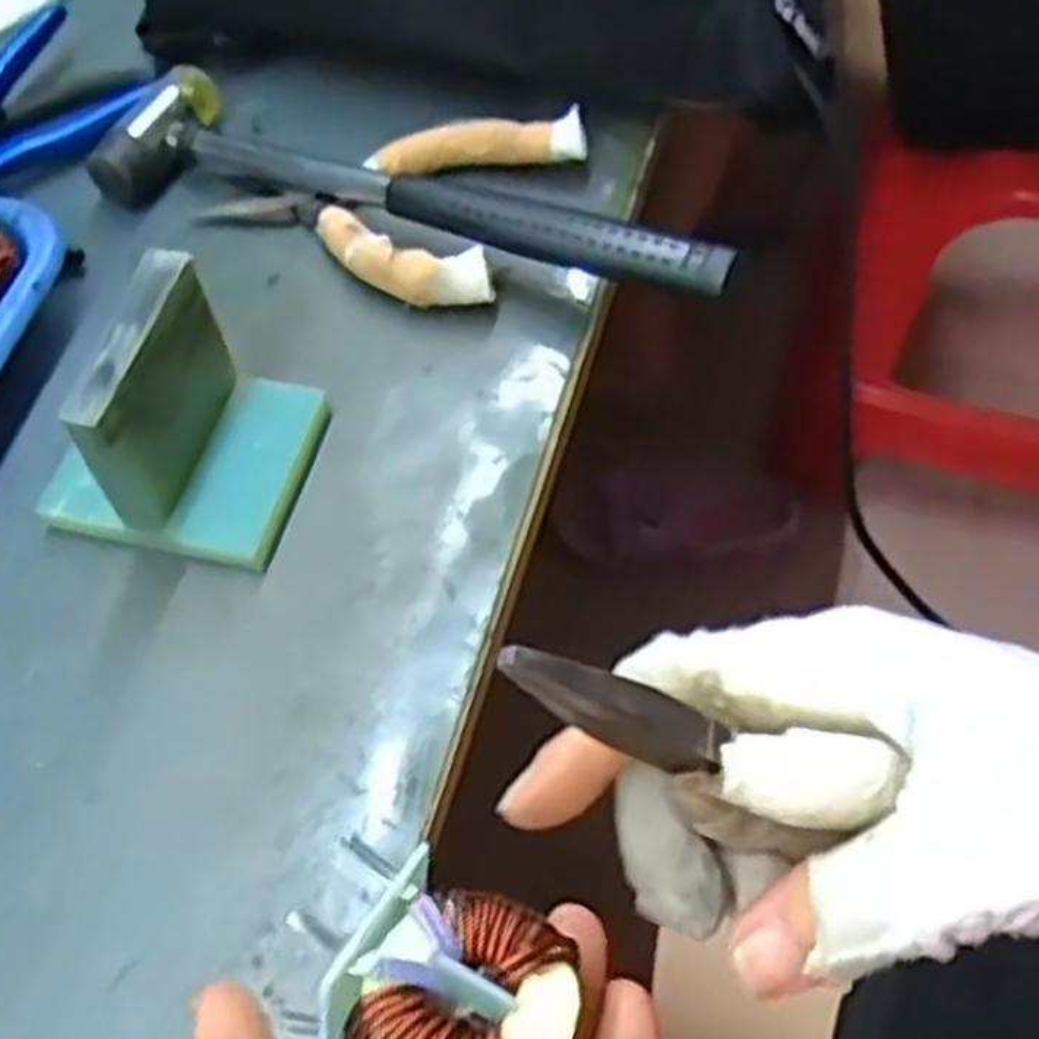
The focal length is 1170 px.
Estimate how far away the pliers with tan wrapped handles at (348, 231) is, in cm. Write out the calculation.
Edges: (205, 216), (586, 300)
Physical size ≈ 14.6 cm
Apparent size = √((586 − 205)² + (300 − 216)²) = 390 px
Distance = focal length × physical size ÷ apparent size = 1170 × 14.6 ÷ 390 = 43.8 cm
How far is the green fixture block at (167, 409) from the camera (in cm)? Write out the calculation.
Edges: (186, 251), (69, 532)
Physical size ≈ 9.2 cm
Apparent size = √((186 − 69)² + (532 − 251)²) = 304 px
Distance = focal length × physical size ÷ apparent size = 1170 × 9.2 ÷ 304 = 35.4 cm
